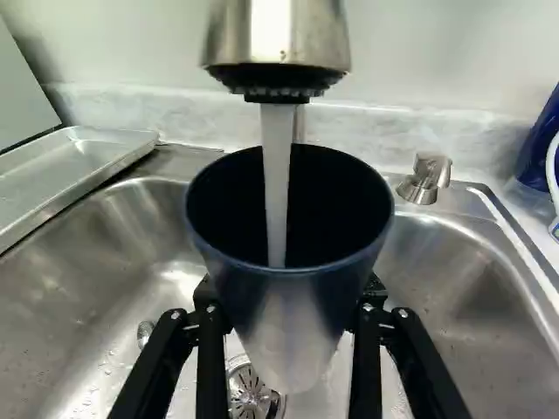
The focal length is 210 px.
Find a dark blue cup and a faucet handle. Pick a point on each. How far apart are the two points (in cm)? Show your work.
Dark blue cup: pixel (284, 305), depth ≈ 6.9 cm
Faucet handle: pixel (426, 179), depth ≈ 25.6 cm
Offset in the image plane ≈ 19.2 cm
Depth offset = 25.6 − 6.9 = 18.7 cm
Total distance = √(offset in the image plane² + depth offset²) = √(19.2² + 18.7²) = 26.8 cm
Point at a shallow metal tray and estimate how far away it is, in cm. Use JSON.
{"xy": [114, 148], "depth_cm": 36.1}
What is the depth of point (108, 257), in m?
0.298
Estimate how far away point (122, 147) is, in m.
0.363
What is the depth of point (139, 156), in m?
0.333
